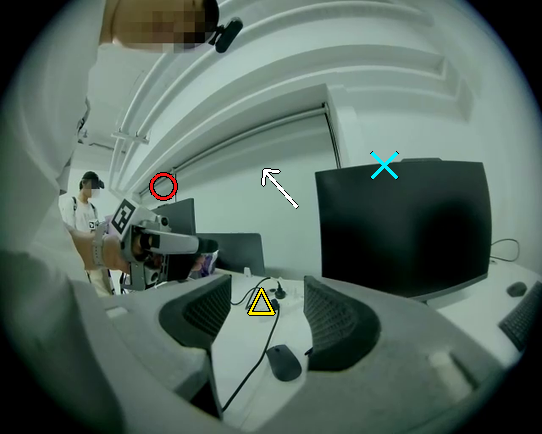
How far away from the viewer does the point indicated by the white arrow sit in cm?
roughly 91.7 cm
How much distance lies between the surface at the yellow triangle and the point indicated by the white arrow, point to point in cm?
roughly 81.8 cm
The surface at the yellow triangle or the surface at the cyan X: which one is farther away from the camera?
the surface at the yellow triangle
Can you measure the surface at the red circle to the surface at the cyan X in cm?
roughly 241.6 cm
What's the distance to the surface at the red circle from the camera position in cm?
roughly 164.8 cm
